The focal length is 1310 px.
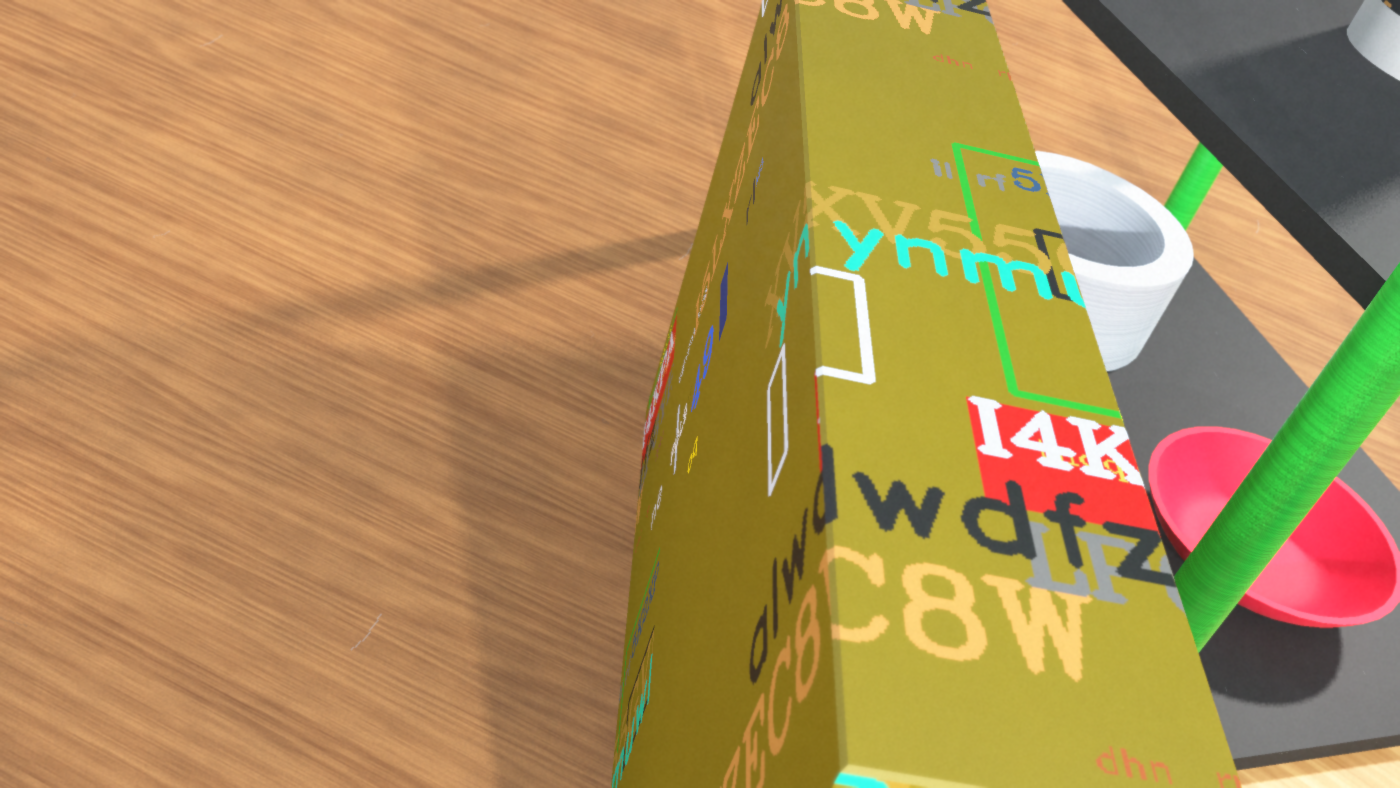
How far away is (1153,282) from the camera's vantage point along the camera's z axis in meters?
0.543

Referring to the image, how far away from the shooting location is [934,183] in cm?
26.9

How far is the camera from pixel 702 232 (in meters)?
0.426

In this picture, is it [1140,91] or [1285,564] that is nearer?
[1285,564]

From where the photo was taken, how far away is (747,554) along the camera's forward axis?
24.0 cm

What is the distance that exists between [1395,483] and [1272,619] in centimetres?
14.8

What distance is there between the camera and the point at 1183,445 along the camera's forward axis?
51.1 centimetres

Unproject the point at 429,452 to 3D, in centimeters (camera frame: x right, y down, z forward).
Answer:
(-9.4, 2.0, 45.4)

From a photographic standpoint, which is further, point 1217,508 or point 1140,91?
point 1140,91

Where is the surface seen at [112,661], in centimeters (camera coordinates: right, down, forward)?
(-16.4, 7.5, 36.5)

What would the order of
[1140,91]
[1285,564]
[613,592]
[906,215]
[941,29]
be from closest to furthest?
[906,215], [941,29], [613,592], [1285,564], [1140,91]

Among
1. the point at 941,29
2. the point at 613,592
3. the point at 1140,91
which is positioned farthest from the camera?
the point at 1140,91

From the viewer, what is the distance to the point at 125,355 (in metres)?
0.454

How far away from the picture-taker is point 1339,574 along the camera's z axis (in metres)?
0.494

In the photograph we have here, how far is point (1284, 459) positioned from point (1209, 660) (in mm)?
174

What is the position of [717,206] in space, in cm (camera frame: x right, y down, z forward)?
(0.5, -5.7, 39.9)

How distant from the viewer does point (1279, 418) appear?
578mm

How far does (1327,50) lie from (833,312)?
0.249m

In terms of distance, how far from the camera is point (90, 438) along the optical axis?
1.387 feet

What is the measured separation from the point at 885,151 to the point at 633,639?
0.587 ft

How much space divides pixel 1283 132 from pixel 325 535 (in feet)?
0.992

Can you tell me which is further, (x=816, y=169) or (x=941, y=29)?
(x=941, y=29)

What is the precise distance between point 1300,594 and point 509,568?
0.959 ft
